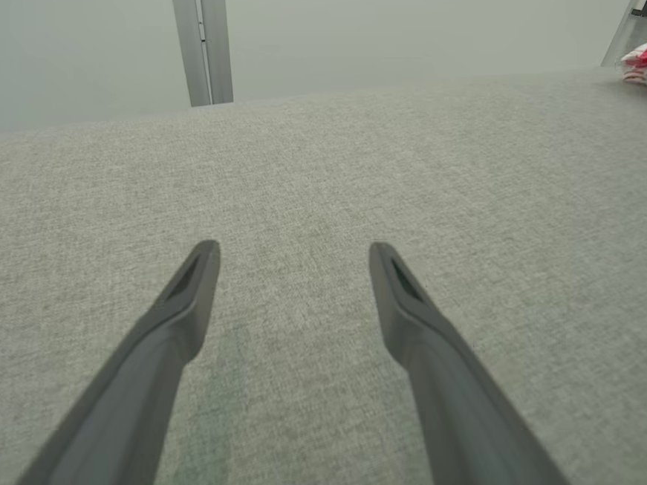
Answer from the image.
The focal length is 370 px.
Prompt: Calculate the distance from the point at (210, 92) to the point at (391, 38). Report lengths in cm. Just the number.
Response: 34.5

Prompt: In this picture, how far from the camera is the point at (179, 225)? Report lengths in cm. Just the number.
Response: 15.9

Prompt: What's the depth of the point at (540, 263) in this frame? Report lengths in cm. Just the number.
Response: 15.7

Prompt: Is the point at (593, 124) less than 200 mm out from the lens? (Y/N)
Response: N

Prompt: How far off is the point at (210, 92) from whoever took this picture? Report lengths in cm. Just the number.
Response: 58.9

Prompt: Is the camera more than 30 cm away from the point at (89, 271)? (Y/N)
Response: N

